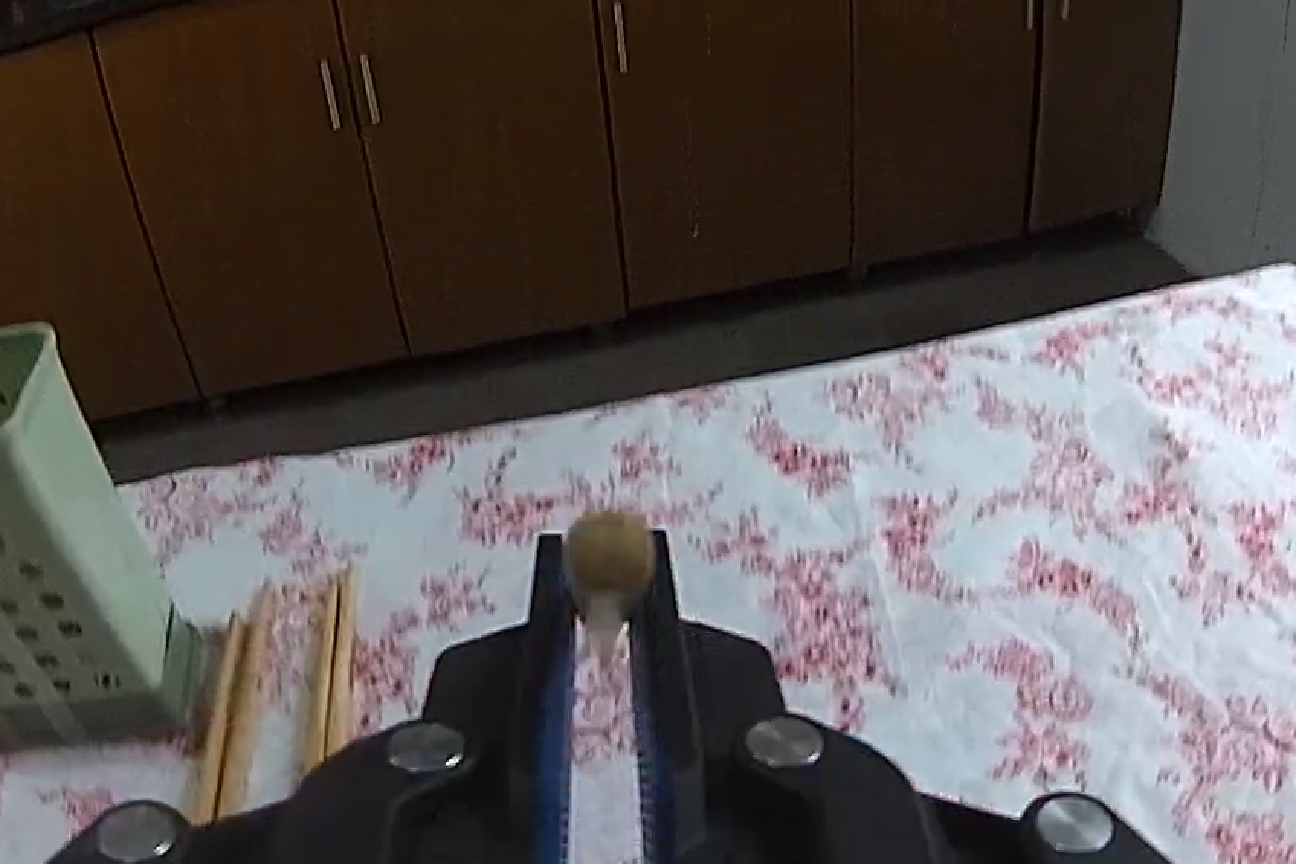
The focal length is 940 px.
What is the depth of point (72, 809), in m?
0.258
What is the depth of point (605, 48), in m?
1.358
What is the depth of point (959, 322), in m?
1.580
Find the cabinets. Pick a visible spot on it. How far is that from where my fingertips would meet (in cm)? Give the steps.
Where the fingertips would meet: pixel (608, 593), depth ≈ 12.9 cm
Cabinets: pixel (484, 135), depth ≈ 138.9 cm
Ahead = object depth - fingertip depth = 138.9 - 12.9 = 126.0 cm
Right of the fingertips ≈ -17.7 cm
Down from the fingertips ≈ -33.8 cm
Total distance = sqrt(ahead^2 + right^2 + down^2) = sqrt(126.0^2 + (-17.7)^2 + (-33.8)^2) = 131.7 cm
